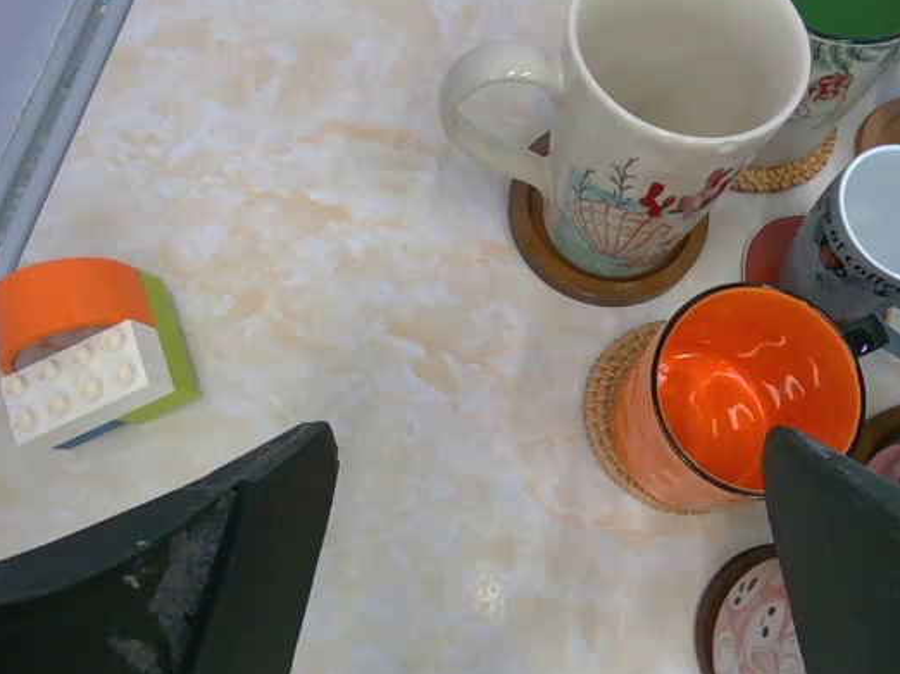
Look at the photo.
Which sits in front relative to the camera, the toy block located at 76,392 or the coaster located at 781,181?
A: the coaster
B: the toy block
B
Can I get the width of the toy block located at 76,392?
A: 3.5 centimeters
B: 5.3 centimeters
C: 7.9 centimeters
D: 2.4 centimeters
A
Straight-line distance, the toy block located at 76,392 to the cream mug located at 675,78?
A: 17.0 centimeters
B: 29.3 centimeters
B
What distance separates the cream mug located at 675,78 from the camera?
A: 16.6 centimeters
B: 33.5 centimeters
B
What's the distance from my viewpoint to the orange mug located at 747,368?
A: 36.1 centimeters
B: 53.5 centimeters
A
